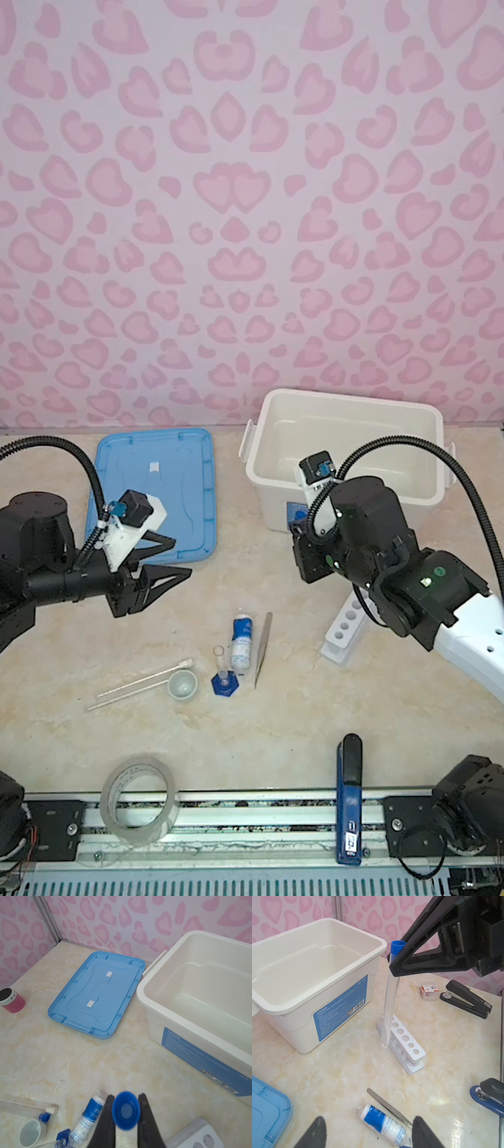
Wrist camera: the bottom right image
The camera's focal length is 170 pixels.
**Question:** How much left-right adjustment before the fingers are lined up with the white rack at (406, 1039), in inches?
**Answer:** Right by 3.8 inches

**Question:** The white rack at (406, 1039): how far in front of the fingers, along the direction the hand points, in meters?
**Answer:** 0.285 meters

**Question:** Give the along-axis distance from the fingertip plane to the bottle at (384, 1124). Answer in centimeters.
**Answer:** 13.7 centimeters

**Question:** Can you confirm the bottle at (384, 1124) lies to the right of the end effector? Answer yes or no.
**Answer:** Yes

